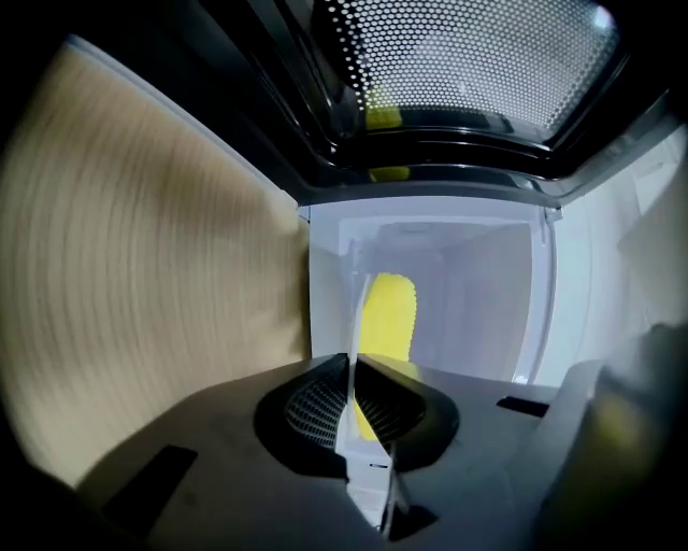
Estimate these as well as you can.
Which one is farther, camera-wise: point <243, 383> or point <384, 308>? Format: JSON

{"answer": "point <384, 308>"}

Figure out whether point <339, 310> or point <307, 384> is nearer the camera. Format: JSON

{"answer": "point <307, 384>"}

20 centimeters: is point <445, 211> farther than that from the camera? Format: JSON

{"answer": false}

Tell me if point <318, 401> is farther away than point <352, 377>. Format: JSON

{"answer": false}

